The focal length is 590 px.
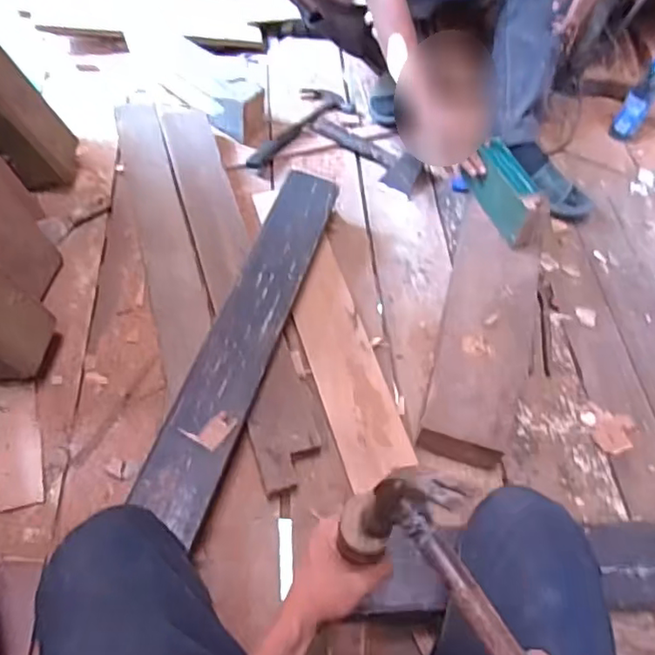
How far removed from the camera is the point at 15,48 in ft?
4.11

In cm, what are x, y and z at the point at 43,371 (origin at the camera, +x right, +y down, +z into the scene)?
(-44.6, 6.9, 93.3)

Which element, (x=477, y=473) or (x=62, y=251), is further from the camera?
(x=62, y=251)

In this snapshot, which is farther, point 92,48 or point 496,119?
point 92,48

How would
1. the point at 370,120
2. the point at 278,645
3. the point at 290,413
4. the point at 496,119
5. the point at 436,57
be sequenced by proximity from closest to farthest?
the point at 278,645 < the point at 290,413 < the point at 496,119 < the point at 370,120 < the point at 436,57

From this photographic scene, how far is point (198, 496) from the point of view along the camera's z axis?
2.530ft

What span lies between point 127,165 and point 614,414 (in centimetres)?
99.1

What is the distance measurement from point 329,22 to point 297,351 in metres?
0.67

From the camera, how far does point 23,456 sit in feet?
2.78

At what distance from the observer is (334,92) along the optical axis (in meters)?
1.35

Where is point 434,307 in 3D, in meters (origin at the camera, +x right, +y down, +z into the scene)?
(0.192, -0.037, 1.071)

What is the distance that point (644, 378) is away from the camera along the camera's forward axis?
1013 mm

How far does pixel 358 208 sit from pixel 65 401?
2.108ft

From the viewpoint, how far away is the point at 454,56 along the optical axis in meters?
1.56

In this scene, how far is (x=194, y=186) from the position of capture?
110.6 centimetres

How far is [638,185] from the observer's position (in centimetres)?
130.0

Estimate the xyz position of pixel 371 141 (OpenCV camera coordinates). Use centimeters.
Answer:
(9.4, -39.8, 126.9)

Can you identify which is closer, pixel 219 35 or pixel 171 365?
pixel 171 365

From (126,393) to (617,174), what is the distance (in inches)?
44.26

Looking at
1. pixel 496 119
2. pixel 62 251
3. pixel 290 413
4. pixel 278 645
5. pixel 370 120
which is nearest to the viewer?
pixel 278 645

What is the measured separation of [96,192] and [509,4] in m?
0.90

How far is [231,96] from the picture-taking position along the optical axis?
4.024 feet

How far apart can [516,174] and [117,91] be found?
2.867 feet
